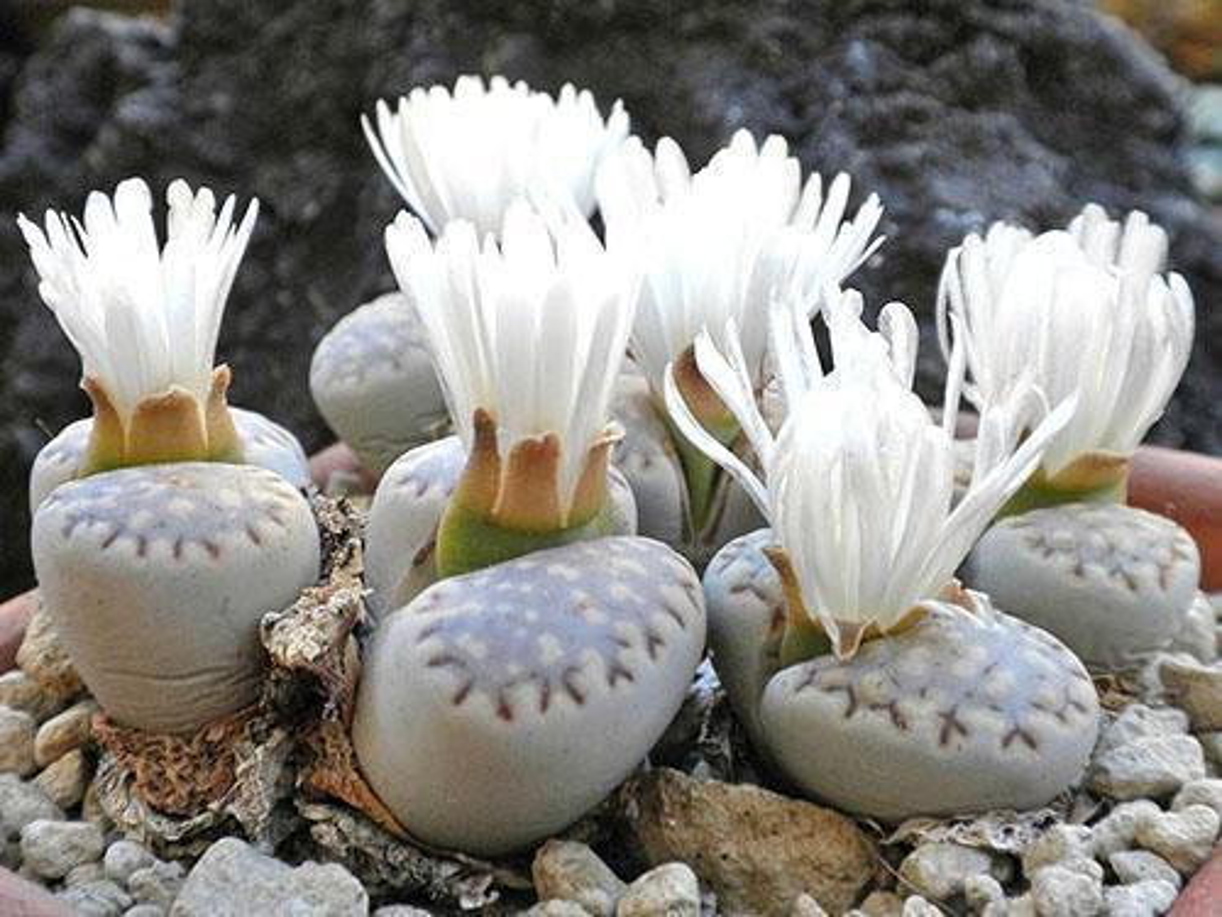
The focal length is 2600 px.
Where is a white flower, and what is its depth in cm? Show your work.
Location: (868, 468)
Edge pixels: (731, 331), (956, 566)
Size in the image = sqrt((956 - 731)^2 + (566 - 331)^2) = 325 px
Real size: about 2.5 cm
Distance from the camera = focal length * real size / size in the image = 2600 * 2.5 / 325 = 20.0 cm
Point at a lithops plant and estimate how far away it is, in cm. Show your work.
Location: (519, 551)
Edge pixels: (509, 849), (524, 204)
Size in the image = sqrt((524 - 509)^2 + (849 - 204)^2) = 645 px
Real size: about 4.9 cm
Distance from the camera = focal length * real size / size in the image = 2600 * 4.9 / 645 = 19.8 cm
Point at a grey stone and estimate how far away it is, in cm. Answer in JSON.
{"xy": [1147, 769], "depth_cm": 21.6}
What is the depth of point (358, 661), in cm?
20.5
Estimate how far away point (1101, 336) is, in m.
0.224
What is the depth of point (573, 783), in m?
0.197
